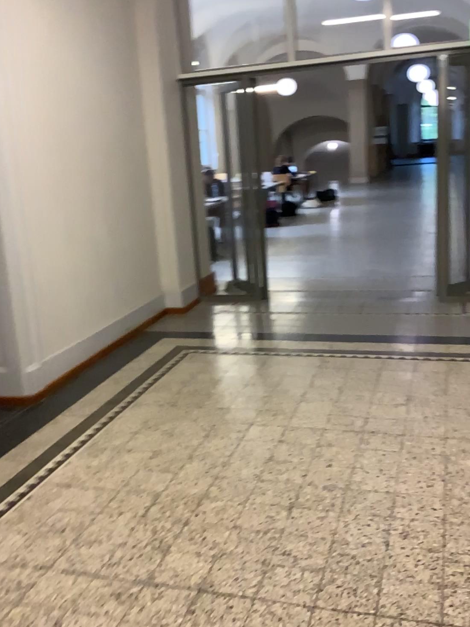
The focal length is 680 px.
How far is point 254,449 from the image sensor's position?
11.4 feet

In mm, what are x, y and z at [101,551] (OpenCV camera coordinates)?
(-519, 922, 2668)

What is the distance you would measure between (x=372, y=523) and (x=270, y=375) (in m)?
1.85

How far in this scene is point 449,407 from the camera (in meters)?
3.83

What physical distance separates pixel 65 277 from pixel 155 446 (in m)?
1.72

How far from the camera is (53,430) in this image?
3.88 m

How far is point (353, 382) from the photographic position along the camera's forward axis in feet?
14.2

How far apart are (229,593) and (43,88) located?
136 inches

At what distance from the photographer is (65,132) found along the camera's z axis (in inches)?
187

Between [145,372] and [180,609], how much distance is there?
256 cm

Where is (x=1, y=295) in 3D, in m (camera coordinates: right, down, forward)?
(-1.45, -0.11, 4.23)

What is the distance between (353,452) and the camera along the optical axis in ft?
11.1

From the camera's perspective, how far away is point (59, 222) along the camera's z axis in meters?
4.69

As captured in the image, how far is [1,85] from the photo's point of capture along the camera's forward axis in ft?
13.4

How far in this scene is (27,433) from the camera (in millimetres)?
3874

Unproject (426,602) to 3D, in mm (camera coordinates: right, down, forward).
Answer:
(624, 941, 2265)

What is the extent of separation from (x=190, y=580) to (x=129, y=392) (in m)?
2.07

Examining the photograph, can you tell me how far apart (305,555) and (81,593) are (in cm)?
82
